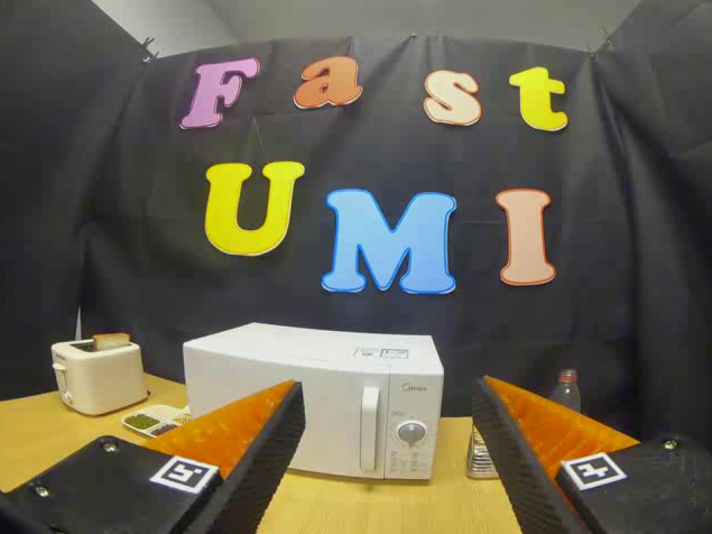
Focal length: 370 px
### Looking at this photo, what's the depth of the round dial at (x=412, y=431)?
0.449 m

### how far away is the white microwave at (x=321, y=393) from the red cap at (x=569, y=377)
0.363 m

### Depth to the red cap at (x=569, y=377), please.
0.463 m

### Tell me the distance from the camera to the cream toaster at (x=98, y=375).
0.585 m

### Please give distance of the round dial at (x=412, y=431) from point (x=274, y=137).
0.951 m

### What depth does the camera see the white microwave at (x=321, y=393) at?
0.475 m

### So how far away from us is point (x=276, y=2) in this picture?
1.848 m

